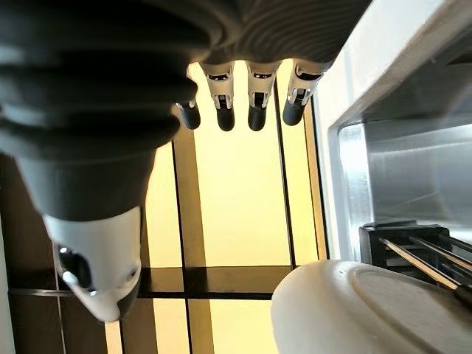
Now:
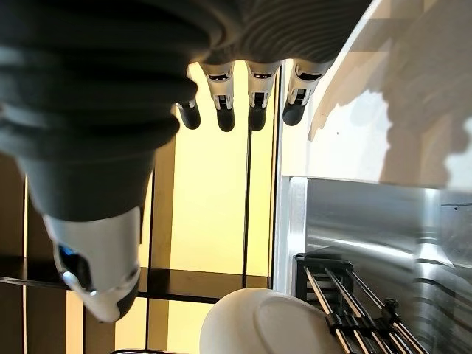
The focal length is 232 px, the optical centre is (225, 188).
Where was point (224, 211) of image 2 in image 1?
[258, 196]
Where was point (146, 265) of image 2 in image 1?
[179, 265]
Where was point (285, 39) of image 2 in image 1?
on the gripper
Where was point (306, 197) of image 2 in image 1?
[367, 154]
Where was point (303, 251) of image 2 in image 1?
[372, 221]
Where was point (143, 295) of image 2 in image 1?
[180, 296]
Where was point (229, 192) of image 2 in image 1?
[261, 174]
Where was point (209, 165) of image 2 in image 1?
[235, 147]
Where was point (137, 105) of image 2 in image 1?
on the gripper
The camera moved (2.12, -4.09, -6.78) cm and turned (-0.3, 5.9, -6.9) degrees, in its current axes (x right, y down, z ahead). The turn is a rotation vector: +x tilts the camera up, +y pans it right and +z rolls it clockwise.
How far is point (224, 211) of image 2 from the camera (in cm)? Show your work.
Match in image 1: (258, 196)
Lens distortion: small
With the camera's turn undone = (258, 196) rotated by (0.3, -5.9, 6.9) degrees = (233, 197)
Parallax in y = 197 − 211 = -14 px
Pixels from centre = 197 − 188 = 9 px
Depth = (focal length × move down − pixels from centre × move ahead) ÷ parallax = (232 × (-4.09) − 9 × (-6.78)) ÷ (-14) = (-948.88 − (-61.02)) ÷ (-14) = -887.86 ÷ (-14) = 63.4 cm
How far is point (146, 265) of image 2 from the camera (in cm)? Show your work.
Match in image 1: (179, 265)
Lens distortion: small
With the camera's turn undone = (179, 265) rotated by (0.3, -5.9, 6.9) degrees = (145, 258)
Parallax in y = 258 − 265 = -7 px, too small to triangulate
Depth ≈ 63.4 cm
